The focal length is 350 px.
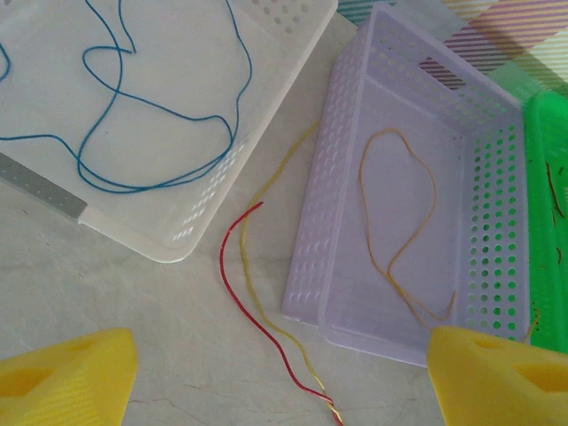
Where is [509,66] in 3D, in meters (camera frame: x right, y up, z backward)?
(0.318, 0.204, -0.475)

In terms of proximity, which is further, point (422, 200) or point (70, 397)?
point (422, 200)

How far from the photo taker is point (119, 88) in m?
0.296

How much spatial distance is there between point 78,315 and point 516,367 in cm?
27.2

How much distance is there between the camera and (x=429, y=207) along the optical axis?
0.442 metres

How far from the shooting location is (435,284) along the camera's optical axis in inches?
16.48

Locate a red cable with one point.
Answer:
(222,263)

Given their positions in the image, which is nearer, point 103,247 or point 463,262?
point 103,247

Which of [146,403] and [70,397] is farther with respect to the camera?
[146,403]

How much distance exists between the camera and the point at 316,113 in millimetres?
393

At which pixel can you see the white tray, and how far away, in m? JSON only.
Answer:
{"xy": [177, 53], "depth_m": 0.327}

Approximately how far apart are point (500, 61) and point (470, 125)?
0.309 feet

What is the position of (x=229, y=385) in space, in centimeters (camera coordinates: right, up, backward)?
(-4.2, -14.4, -29.1)

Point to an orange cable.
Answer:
(390, 131)

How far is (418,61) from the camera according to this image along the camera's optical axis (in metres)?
0.405

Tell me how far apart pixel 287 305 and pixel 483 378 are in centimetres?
25.1

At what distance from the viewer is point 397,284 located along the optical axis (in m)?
0.388

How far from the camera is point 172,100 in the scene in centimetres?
31.6

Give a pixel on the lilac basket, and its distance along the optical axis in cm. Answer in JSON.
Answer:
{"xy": [319, 222], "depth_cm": 30.7}

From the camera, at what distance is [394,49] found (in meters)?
0.395

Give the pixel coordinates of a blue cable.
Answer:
(133, 188)

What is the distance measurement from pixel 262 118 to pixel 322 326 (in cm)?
16.1

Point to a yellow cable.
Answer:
(275, 177)
